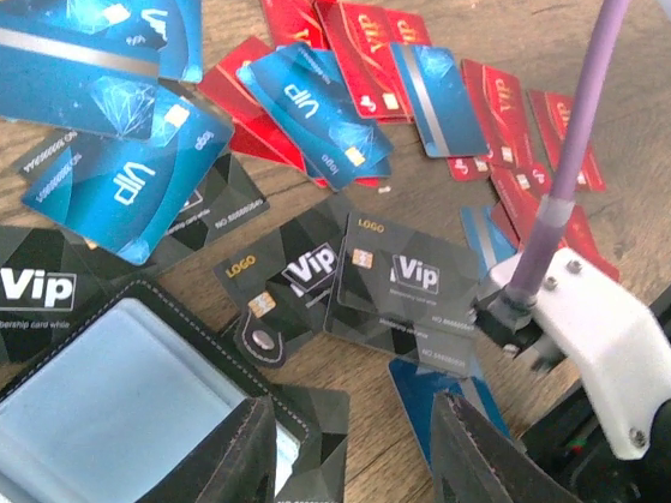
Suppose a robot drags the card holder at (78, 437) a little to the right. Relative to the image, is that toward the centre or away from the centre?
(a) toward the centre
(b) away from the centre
a
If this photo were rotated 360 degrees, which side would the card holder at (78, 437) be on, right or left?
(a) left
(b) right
a
